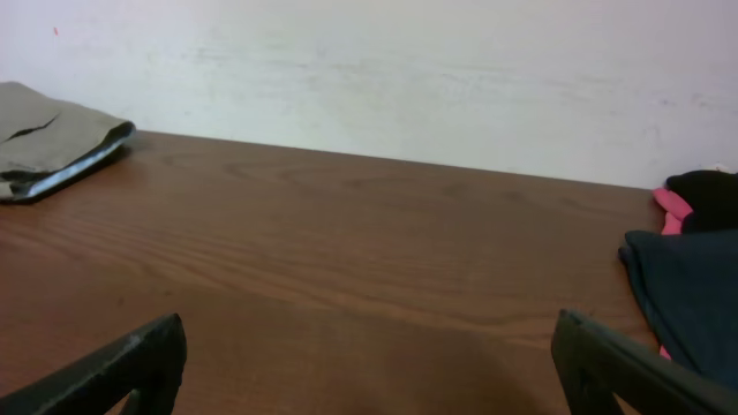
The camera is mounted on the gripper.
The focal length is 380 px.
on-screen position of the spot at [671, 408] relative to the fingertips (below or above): below
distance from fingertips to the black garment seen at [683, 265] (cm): 42.7
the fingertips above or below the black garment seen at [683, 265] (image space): below
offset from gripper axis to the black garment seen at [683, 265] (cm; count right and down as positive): 31.9, 13.9
